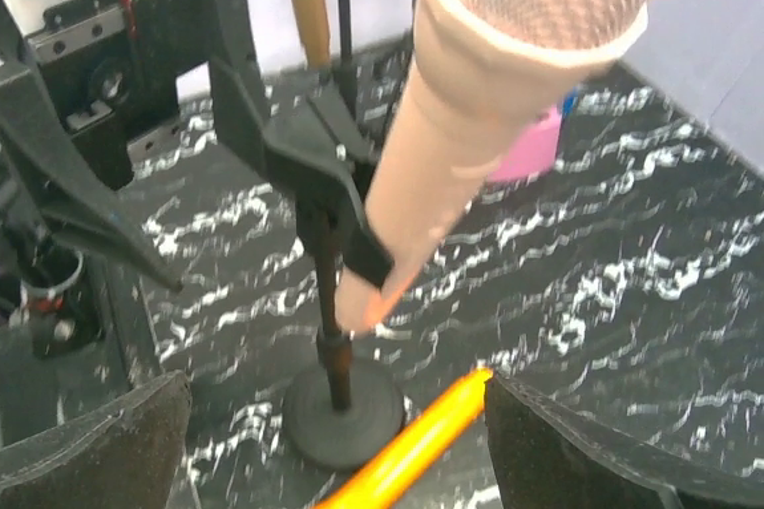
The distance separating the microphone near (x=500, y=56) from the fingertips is 9.1 cm.
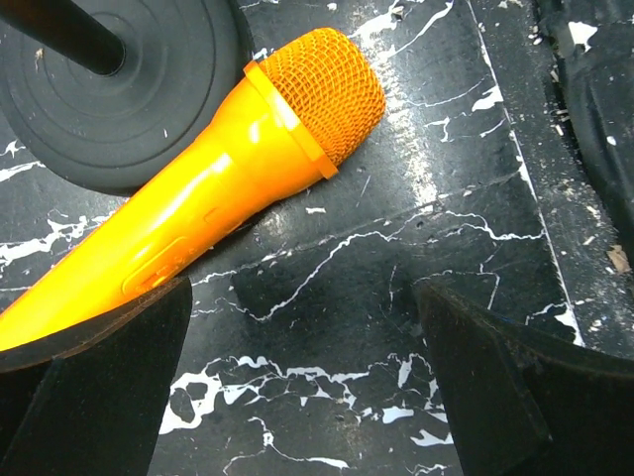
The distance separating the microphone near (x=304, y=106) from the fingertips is 6.6 cm.
